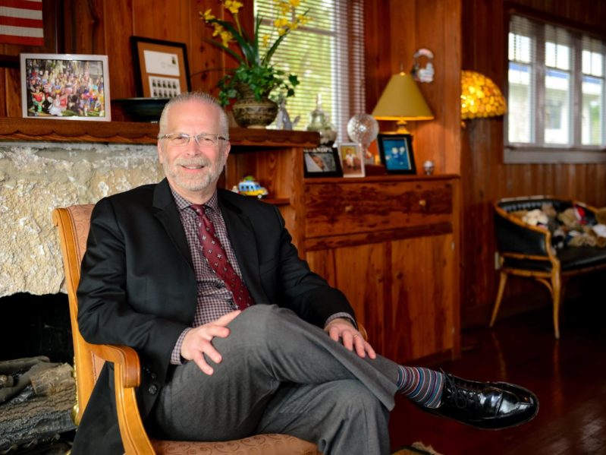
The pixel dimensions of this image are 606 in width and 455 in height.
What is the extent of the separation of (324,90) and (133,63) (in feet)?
4.41

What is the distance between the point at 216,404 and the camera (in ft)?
5.06

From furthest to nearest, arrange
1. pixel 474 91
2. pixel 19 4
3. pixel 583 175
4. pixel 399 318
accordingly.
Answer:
pixel 583 175 → pixel 474 91 → pixel 399 318 → pixel 19 4

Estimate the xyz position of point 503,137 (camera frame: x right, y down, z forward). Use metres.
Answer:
(1.52, -0.68, 5.00)

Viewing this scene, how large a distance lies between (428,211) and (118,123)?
1929 mm

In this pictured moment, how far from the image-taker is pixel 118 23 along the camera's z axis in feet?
9.03

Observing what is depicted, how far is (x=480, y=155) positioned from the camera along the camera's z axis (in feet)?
15.6

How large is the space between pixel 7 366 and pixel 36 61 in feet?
3.67

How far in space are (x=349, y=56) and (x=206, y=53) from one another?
1.15 metres

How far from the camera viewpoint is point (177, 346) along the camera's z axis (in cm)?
156

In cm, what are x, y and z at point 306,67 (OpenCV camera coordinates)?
(2, -89, 371)

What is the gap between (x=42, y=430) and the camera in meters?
2.35

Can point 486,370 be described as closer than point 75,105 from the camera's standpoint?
No

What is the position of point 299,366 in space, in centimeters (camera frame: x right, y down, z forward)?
(-1, 32, 153)

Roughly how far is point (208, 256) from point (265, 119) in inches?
40.6

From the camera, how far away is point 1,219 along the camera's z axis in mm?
2231

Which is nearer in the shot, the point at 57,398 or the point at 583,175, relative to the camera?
the point at 57,398

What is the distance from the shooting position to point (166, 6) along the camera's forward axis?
9.57 ft

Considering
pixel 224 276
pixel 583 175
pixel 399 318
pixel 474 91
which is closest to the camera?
pixel 224 276

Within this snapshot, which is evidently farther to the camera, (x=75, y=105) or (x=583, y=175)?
(x=583, y=175)

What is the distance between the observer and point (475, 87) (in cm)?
416

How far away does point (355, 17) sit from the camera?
3963mm

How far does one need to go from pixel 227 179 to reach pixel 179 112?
117 cm
